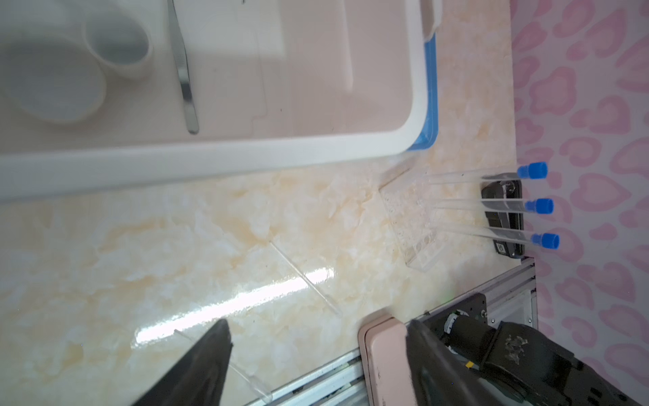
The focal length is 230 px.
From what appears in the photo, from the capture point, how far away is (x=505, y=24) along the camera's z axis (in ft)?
1.569

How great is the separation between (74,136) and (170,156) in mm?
195

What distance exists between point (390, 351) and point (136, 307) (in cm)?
31.5

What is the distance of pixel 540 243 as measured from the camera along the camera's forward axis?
0.248 metres

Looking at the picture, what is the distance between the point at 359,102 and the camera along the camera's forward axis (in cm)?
17.6

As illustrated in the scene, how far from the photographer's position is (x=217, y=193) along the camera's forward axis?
0.252m

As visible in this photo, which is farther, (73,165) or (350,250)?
(350,250)

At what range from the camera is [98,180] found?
0.254 feet

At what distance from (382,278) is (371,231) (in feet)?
0.238

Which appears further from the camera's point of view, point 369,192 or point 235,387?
point 369,192

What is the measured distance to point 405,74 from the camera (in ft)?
0.454

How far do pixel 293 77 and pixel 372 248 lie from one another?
24.5 centimetres

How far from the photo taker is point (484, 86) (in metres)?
0.453

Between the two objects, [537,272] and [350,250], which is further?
[537,272]

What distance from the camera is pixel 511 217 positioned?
1.487 feet

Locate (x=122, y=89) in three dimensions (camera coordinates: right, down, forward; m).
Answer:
(-0.180, -0.098, 0.211)

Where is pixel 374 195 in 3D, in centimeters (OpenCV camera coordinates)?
(8.9, -0.9, 34.4)
